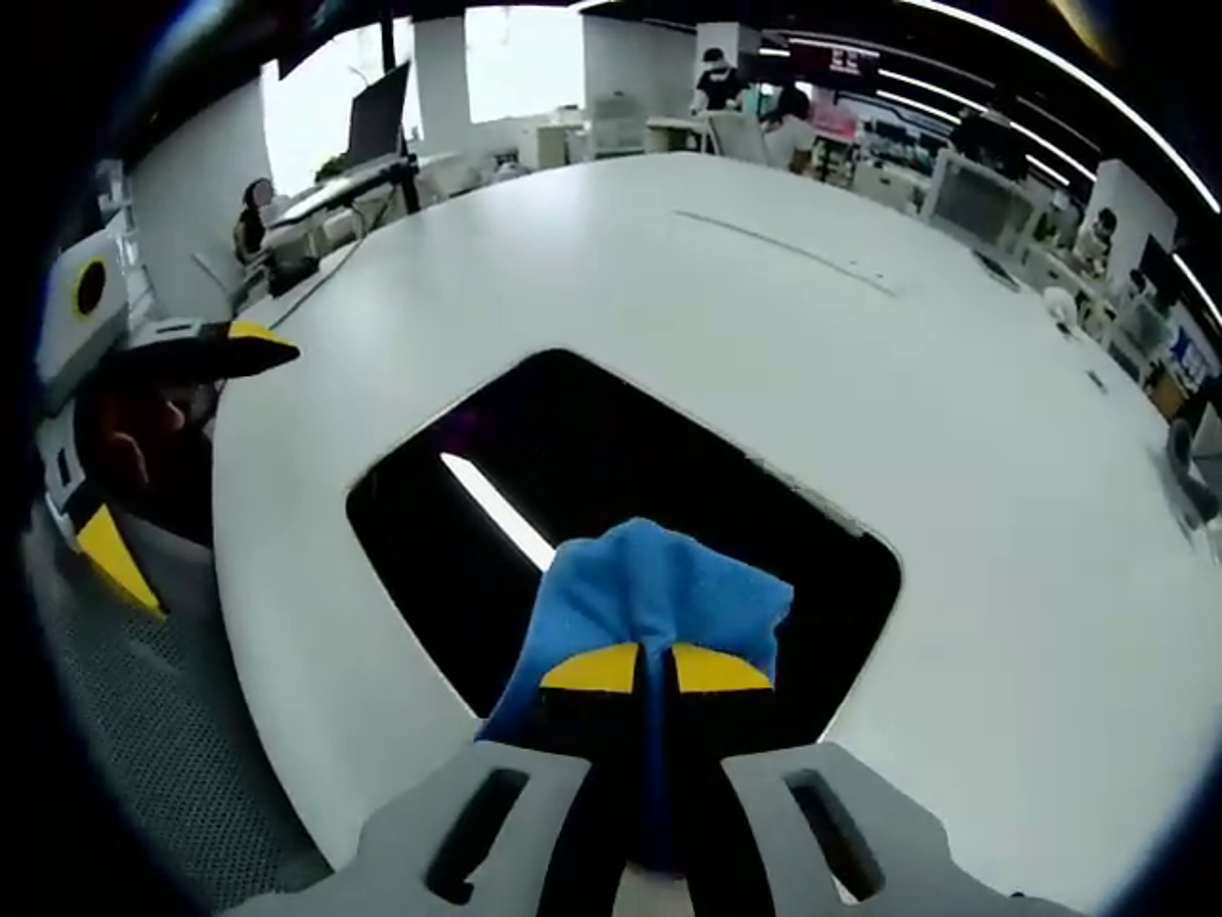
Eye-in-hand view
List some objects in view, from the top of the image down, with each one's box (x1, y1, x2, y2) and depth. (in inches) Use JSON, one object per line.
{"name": "gray office chair", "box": [706, 111, 769, 166], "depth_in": 55.3}
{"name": "black glass panel", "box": [348, 352, 901, 741], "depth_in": 7.4}

